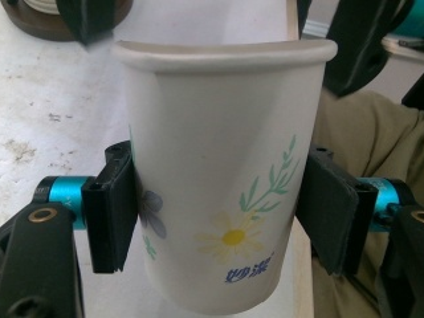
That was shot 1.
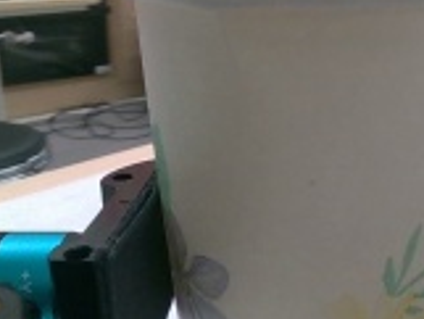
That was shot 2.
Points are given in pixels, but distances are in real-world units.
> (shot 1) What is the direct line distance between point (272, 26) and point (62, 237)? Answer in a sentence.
It's about 25.4 cm.
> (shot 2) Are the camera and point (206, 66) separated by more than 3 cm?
Yep.
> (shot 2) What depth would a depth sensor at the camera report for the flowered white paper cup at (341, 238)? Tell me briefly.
6.5 cm.
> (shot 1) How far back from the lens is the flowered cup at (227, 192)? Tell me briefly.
7.2 cm.
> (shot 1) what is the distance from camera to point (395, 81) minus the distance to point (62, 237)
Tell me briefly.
Close to 101.4 cm.
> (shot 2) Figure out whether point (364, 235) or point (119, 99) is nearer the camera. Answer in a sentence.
Point (364, 235) is closer.
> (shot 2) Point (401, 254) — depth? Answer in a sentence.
The camera is 6.5 cm from point (401, 254).
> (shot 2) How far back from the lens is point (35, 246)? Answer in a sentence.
That's 8.0 cm.
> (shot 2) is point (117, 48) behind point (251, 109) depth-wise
Yep.
